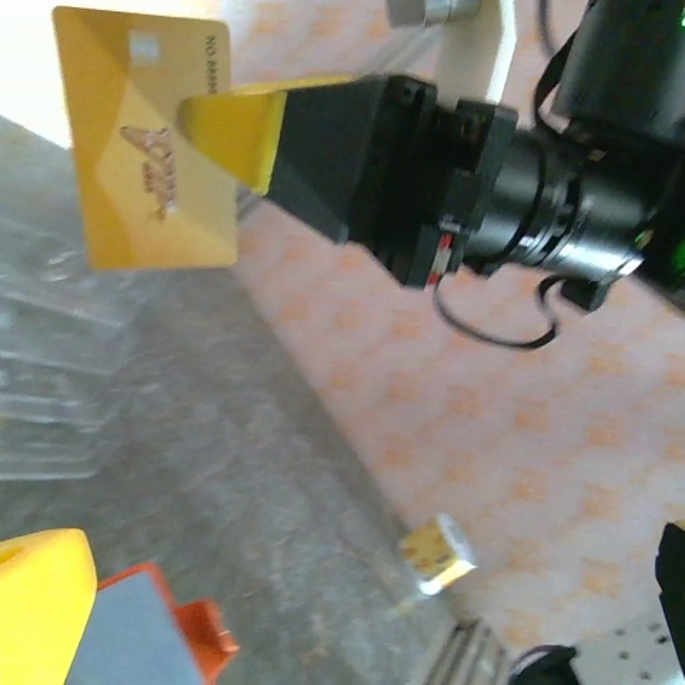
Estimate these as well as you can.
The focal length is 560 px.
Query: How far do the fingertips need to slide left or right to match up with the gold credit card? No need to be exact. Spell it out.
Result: eight centimetres left
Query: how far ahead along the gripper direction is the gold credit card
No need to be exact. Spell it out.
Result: thirteen centimetres
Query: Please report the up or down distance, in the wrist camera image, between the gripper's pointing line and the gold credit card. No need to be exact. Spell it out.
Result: three centimetres up
